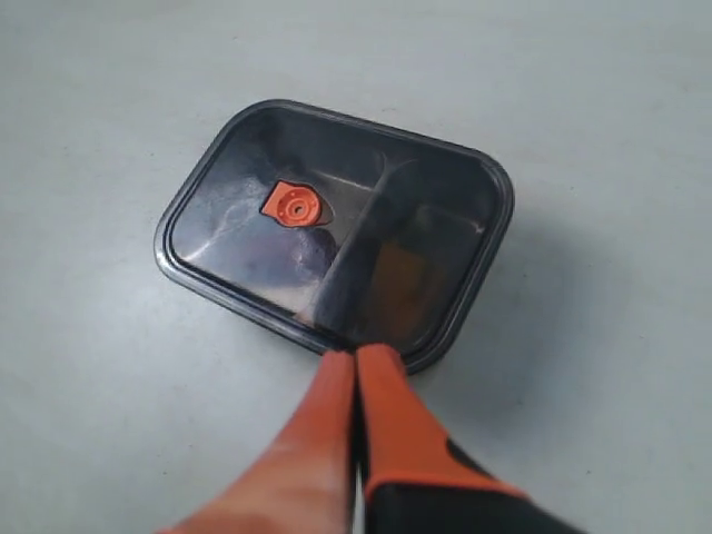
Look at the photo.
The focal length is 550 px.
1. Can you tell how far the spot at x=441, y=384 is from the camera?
34.6 centimetres
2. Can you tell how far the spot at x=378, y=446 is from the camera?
8.0 centimetres
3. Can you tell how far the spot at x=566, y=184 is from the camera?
38.3 centimetres
